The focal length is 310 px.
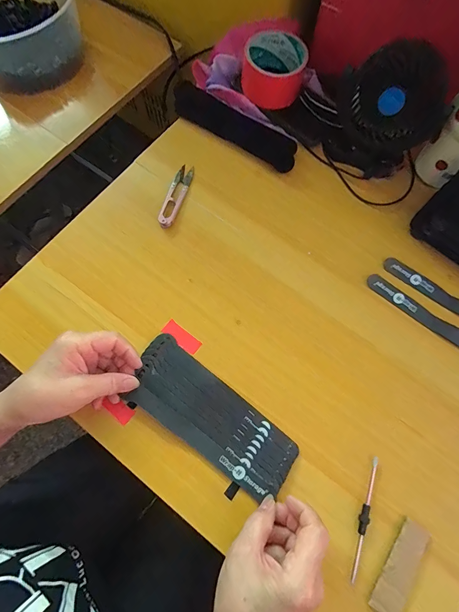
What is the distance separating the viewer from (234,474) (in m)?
0.32

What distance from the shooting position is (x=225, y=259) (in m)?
0.40

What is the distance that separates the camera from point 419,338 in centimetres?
36.6

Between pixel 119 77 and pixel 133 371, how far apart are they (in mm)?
637

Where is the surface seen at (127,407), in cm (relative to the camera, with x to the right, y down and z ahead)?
(-11.2, 11.1, 33.8)

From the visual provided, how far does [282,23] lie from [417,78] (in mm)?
225

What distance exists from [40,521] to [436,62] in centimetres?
66.9

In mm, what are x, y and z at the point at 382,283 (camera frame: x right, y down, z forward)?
(192, -28, 386)

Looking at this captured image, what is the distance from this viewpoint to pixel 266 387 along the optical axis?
0.35 meters

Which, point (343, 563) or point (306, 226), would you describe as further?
point (306, 226)

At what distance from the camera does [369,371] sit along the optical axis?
0.36 metres

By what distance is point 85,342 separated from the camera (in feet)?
0.97

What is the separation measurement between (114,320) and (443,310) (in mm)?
403

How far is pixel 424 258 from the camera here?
0.40 metres

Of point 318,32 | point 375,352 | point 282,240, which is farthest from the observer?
point 318,32

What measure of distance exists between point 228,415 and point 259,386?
0.05 m

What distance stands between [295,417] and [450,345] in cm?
20.4

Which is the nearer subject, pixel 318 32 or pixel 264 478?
pixel 264 478

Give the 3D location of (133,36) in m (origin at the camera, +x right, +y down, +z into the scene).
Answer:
(-0.256, -0.715, 0.819)

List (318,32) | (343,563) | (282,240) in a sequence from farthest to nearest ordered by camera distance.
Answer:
(318,32)
(282,240)
(343,563)

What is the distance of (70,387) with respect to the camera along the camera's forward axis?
0.28m

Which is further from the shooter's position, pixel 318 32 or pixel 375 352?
pixel 318 32

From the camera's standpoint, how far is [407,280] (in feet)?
1.28
